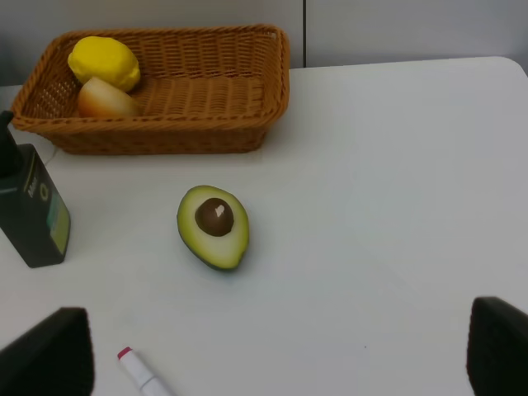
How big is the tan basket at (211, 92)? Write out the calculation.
Actual size ≈ 30.1 cm
Edges: (18, 95), (288, 87)
Size in pixels = sqrt((288 - 18)^2 + (95 - 87)^2) = 270 px
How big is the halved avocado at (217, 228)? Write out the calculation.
Actual size ≈ 7.2 cm
Edges: (178, 209), (247, 243)
Size in pixels = sqrt((247 - 178)^2 + (243 - 209)^2) = 77 px
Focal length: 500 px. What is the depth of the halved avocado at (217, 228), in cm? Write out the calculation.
Distance = focal length * actual size / size in pixels = 500 * 7.2 / 77 = 46.8 cm
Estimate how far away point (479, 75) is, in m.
0.639
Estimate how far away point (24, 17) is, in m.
0.662
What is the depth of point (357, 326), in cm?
41.0
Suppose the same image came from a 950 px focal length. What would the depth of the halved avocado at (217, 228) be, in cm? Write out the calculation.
Distance = focal length * actual size / size in pixels = 950 * 7.2 / 77 = 88.8 cm
